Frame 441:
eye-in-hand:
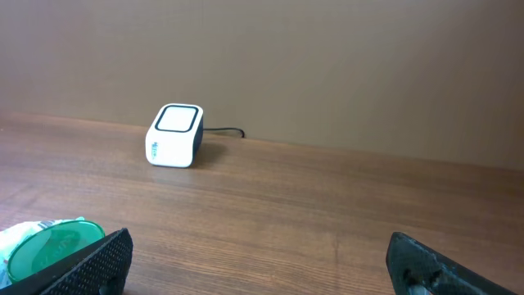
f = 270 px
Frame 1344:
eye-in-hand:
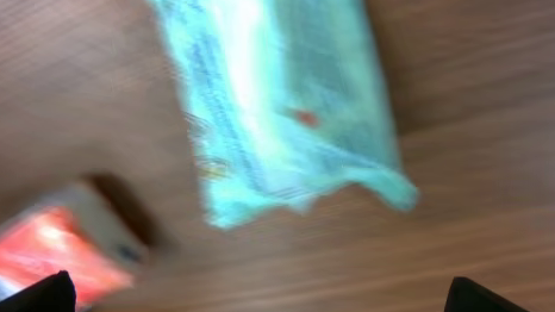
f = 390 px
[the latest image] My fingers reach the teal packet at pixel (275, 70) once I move 0.6 centimetres to the right, 3.9 centimetres up and 7.0 centimetres forward.
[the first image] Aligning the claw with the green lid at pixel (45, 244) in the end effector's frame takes 17.4 centimetres to the left and 8.9 centimetres down.
